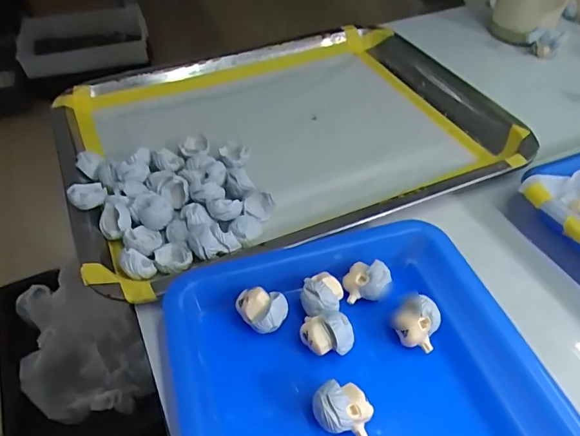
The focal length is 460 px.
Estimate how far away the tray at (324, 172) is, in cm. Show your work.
Opposite edges: (73, 236), (535, 135)
Real size ≈ 42.5 cm
Size in the image = sqrt((535 - 73)^2 + (236 - 135)^2) = 473 px
Distance from the camera = focal length * real size / size in the image = 460 * 42.5 / 473 = 41.3 cm
